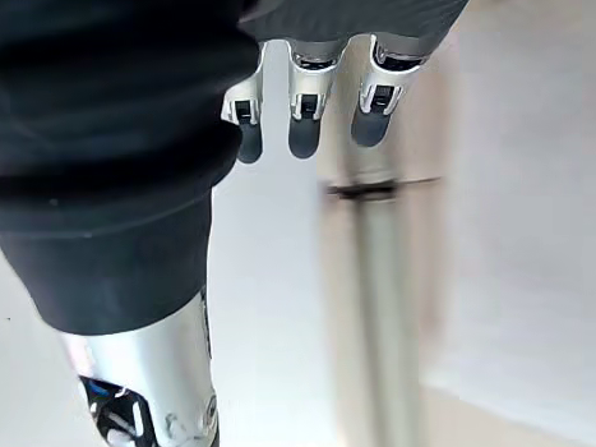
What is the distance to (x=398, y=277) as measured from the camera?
19.28 inches

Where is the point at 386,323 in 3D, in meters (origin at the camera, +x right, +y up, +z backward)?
(0.113, -0.131, -0.517)

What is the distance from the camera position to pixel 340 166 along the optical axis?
504 mm

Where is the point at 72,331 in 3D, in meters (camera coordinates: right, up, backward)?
(-0.041, -0.020, -0.064)

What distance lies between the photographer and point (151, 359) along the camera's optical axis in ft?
0.227

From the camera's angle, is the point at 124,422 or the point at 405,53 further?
the point at 405,53

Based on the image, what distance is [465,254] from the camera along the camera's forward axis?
439mm

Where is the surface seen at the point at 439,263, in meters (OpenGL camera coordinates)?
(0.157, -0.046, -0.455)

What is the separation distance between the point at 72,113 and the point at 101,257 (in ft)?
0.077

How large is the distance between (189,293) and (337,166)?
44.8 cm

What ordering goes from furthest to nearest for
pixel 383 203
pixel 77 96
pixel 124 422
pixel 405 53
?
pixel 383 203
pixel 405 53
pixel 124 422
pixel 77 96

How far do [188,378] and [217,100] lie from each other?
0.181ft

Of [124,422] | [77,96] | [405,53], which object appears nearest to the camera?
[77,96]

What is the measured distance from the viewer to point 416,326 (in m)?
0.486

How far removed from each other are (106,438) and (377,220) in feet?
1.459

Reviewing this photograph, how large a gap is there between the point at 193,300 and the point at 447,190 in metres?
0.408

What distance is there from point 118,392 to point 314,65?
0.409ft

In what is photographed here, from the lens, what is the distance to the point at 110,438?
7.4cm

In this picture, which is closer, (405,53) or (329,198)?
(405,53)

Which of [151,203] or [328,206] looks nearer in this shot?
[151,203]

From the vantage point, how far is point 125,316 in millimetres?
64

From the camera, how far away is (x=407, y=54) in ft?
0.400

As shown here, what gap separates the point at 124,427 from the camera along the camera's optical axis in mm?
73
